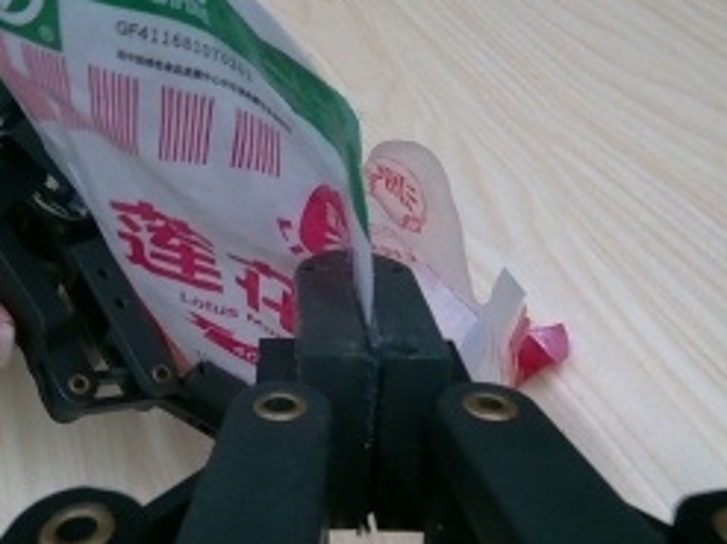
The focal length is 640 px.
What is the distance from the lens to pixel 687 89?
327mm

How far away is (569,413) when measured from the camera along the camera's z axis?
0.232m

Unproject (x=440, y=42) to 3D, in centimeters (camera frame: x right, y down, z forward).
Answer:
(4.1, -12.8, 35.9)

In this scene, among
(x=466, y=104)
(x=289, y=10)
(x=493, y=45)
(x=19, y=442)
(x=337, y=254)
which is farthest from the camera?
(x=289, y=10)

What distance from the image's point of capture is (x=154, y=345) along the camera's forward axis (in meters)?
0.169

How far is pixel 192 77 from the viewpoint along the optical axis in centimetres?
9.1

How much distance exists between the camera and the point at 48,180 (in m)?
0.167

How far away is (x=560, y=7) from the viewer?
37.2cm

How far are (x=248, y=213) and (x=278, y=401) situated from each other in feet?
0.137

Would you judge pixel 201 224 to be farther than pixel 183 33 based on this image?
Yes

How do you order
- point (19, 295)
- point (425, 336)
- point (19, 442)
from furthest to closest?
point (19, 442) > point (19, 295) > point (425, 336)

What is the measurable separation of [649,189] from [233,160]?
0.788ft

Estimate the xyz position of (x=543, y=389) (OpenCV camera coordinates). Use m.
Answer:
(0.063, 0.042, 0.237)

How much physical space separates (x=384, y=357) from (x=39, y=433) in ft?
0.667

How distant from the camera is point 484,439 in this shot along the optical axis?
0.223 ft

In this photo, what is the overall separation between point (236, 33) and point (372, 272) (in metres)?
0.041

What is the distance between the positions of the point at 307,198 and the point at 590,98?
264mm

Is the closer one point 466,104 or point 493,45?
point 466,104

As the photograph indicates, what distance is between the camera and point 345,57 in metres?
0.356

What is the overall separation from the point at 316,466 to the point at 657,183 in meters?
0.271

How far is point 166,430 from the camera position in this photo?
231 millimetres

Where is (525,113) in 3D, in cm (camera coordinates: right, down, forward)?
(7.8, -7.8, 32.2)

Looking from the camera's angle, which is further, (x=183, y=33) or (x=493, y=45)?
(x=493, y=45)
